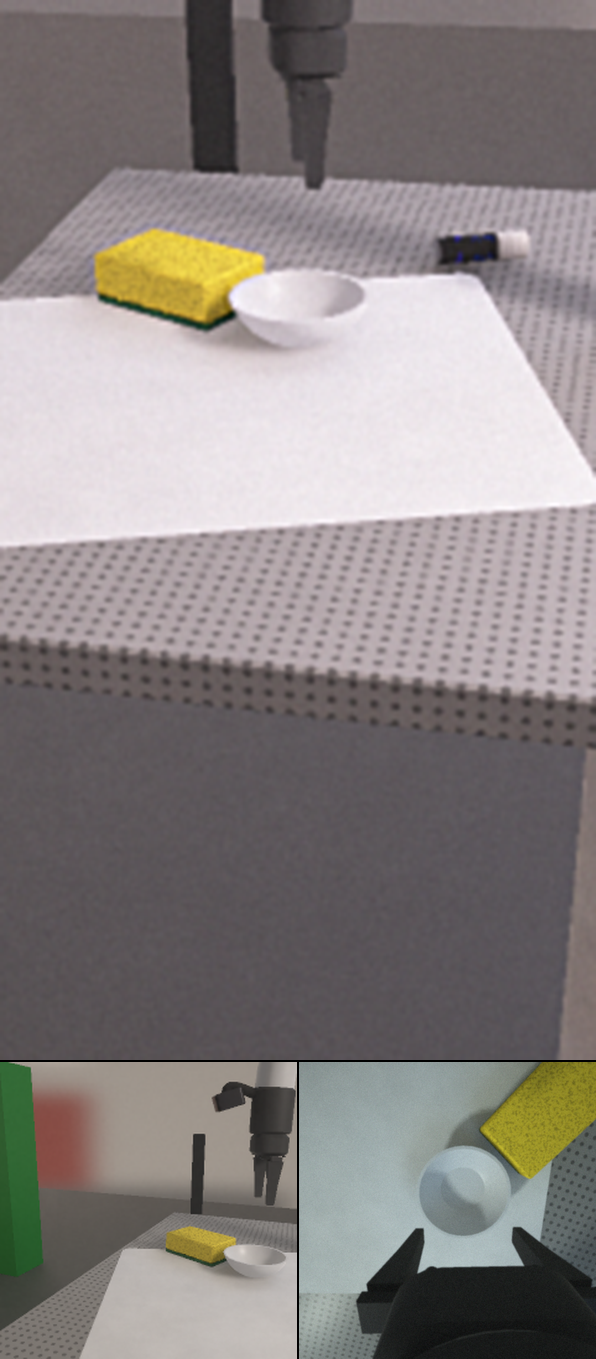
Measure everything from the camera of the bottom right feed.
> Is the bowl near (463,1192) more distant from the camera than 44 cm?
No
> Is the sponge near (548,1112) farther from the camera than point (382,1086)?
No
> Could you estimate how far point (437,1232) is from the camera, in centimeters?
27
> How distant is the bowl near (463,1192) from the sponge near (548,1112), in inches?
4
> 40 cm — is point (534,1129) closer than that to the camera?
Yes
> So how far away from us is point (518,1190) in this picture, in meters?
0.25
